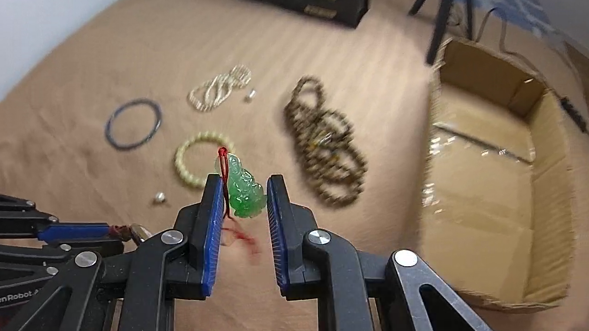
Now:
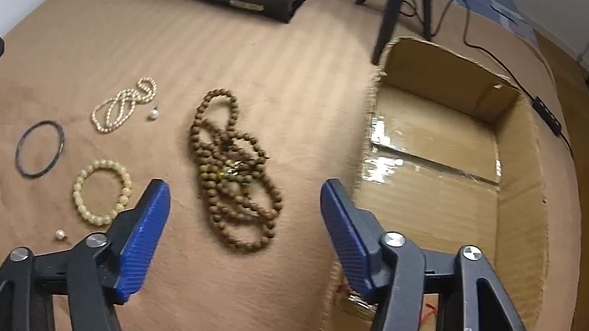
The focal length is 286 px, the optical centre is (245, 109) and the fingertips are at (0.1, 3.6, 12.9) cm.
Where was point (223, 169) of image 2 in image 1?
[317, 139]
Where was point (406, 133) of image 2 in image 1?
[458, 118]
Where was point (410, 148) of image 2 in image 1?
[462, 130]
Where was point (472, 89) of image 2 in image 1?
[508, 86]
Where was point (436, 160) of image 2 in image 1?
[483, 141]
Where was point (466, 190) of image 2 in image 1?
[508, 166]
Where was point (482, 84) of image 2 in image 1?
[516, 80]
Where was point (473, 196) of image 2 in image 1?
[513, 171]
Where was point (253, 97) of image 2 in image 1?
[336, 85]
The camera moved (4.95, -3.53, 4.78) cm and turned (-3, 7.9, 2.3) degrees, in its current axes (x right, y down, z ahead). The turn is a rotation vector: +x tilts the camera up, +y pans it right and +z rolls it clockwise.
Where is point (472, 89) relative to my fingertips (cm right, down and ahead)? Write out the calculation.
In image 1: (508, 86)
Lens distortion: too large to triangulate
Estimated depth ≈ 22.1 cm
Right of the camera ≈ 23.0 cm
Down from the camera ≈ -2.1 cm
Offset = (right, down, depth) − fingertips = (23.0, -2.1, 22.1) − (0.1, 3.6, 12.9) = (22.9, -5.7, 9.2) cm
Would the fingertips close on that exact spot? no
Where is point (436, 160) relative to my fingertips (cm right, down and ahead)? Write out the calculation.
In image 1: (483, 141)
Lens distortion: too large to triangulate
Estimated depth ≈ 21.3 cm
Right of the camera ≈ 17.3 cm
Down from the camera ≈ 4.6 cm
Offset = (right, down, depth) − fingertips = (17.3, 4.6, 21.3) − (0.1, 3.6, 12.9) = (17.2, 1.0, 8.4) cm
Would the fingertips close on that exact spot? no
